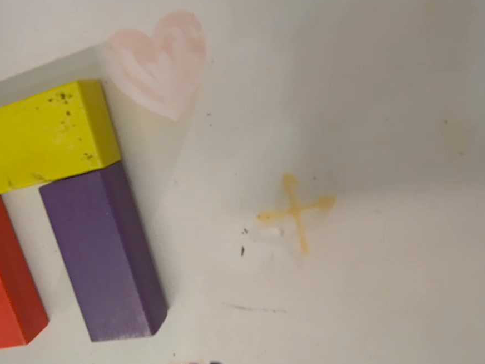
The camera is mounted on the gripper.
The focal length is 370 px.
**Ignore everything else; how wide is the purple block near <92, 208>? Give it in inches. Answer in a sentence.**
The real width of the purple block near <92, 208> is roughly 1.3 in.

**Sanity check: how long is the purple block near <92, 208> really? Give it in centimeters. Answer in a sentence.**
Measured end to end, the purple block near <92, 208> is approximately 6.0 cm.

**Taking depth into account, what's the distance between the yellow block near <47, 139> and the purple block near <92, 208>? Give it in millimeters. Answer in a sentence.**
The 3D distance between the yellow block near <47, 139> and the purple block near <92, 208> comes to 28 mm.

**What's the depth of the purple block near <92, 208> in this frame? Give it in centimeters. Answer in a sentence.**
Measured from the camera, the purple block near <92, 208> is 13.4 cm away.

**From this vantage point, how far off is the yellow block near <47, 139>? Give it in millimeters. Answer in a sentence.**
The yellow block near <47, 139> lies at roughly 134 mm from the camera.

